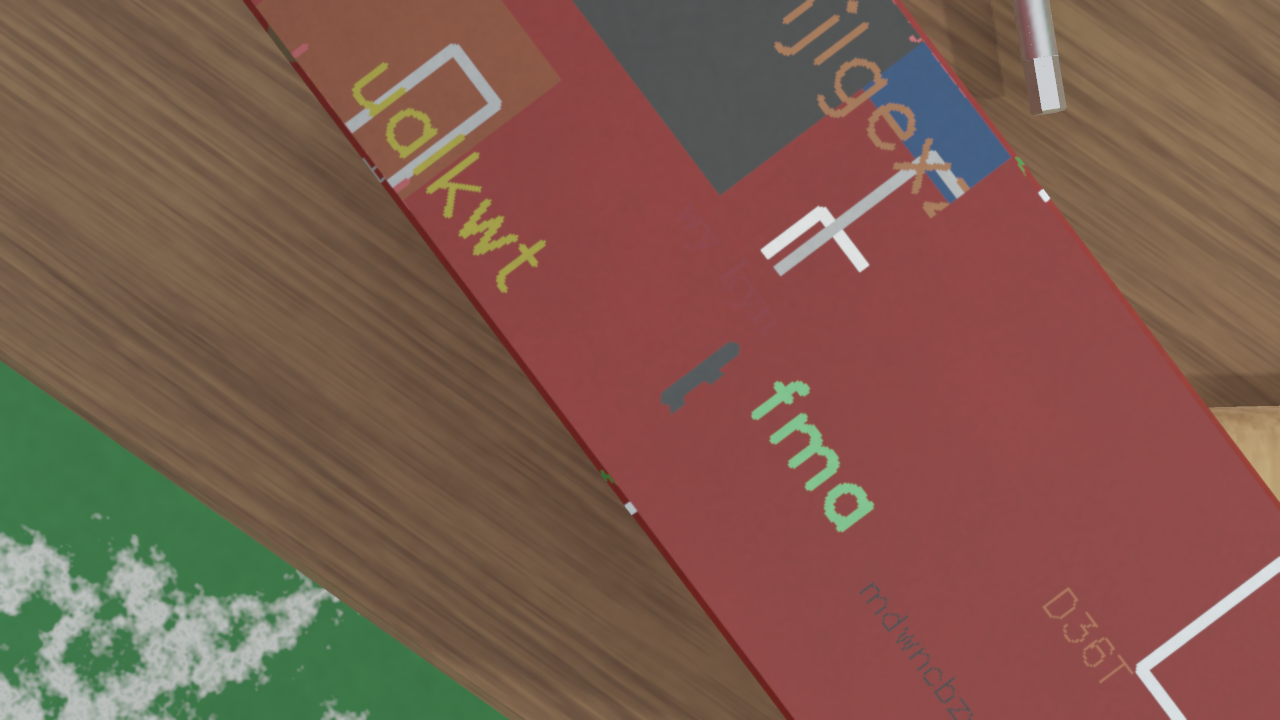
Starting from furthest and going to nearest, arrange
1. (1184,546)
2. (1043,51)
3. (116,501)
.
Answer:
(116,501) → (1043,51) → (1184,546)

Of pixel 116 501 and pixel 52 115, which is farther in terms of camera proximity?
pixel 116 501

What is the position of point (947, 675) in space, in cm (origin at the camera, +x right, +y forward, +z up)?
(3.5, 31.5, -3.6)

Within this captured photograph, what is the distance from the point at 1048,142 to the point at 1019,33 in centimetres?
2.4

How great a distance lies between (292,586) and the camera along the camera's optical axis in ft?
3.786

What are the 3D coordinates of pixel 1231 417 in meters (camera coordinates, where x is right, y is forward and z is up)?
(0.106, 0.500, -0.010)

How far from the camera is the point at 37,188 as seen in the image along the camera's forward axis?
0.519m

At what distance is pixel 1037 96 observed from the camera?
0.505 metres

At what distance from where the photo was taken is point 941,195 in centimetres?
31.5

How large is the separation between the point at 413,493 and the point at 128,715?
0.669 meters

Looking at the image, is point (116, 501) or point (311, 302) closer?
point (311, 302)

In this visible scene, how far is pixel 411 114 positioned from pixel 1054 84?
21.7 centimetres

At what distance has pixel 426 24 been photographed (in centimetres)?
31.5

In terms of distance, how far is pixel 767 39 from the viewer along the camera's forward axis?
315 millimetres

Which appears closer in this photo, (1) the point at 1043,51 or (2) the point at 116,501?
(1) the point at 1043,51

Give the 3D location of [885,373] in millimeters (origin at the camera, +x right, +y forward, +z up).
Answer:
(28, 315, -2)

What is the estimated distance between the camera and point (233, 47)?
519mm

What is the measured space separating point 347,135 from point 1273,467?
0.235 metres

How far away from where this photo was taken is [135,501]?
115.4cm

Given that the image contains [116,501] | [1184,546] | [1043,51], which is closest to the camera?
[1184,546]

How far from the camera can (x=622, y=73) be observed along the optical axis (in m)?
0.315

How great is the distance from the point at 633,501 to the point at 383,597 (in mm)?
212

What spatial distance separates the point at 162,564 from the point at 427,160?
0.864 metres
